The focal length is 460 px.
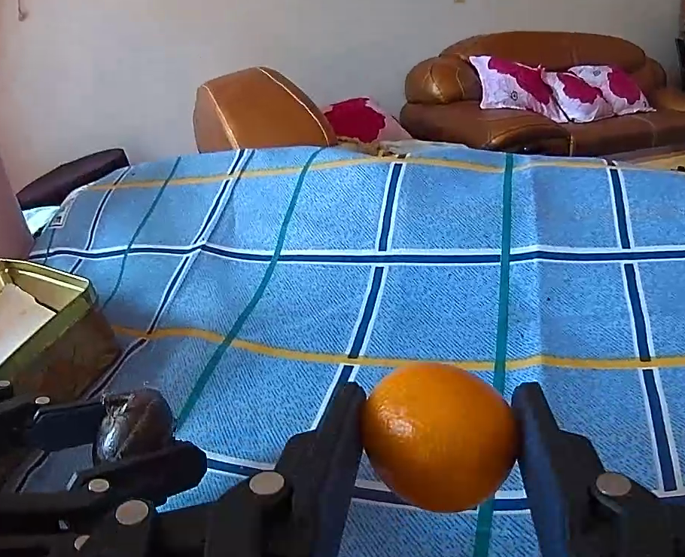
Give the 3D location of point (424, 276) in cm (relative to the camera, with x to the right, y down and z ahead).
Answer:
(5.0, -0.1, 28.0)

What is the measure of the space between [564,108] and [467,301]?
7.440 ft

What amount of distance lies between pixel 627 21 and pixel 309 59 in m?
2.52

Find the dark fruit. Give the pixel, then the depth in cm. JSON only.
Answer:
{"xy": [132, 423], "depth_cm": 15.2}

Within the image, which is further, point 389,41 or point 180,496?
point 389,41

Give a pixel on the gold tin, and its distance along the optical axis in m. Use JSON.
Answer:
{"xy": [53, 284], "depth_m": 0.312}

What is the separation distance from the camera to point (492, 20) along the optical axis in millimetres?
2499

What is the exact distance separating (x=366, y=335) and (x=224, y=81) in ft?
4.53

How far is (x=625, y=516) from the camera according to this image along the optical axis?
2.28 inches

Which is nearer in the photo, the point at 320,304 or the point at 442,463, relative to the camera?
the point at 442,463

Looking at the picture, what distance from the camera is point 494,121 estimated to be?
1.95 metres

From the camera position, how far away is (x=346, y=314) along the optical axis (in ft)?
0.91

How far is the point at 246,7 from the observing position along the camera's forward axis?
2.12 m

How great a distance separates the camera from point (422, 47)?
248.4 cm

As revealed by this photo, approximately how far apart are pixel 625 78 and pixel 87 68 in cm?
312.7

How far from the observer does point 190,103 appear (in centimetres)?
228.1

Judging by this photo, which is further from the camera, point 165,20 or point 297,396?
point 165,20

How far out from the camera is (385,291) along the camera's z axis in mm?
283

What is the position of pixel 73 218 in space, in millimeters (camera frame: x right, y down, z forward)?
(-297, -63, 439)
